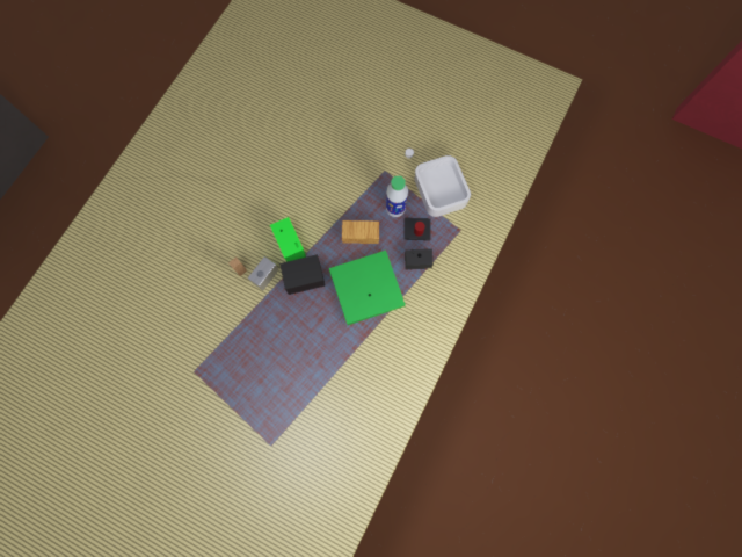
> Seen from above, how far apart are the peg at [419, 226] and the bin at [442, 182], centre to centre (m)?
0.125 m
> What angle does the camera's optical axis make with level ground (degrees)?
74°
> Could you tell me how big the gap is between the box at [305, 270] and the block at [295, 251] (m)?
0.010 m
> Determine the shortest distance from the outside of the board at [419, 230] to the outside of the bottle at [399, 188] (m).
0.012 m
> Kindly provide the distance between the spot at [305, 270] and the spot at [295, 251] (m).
0.052 m
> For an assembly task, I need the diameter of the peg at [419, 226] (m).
0.023 m
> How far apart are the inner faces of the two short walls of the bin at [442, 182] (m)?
0.112 m
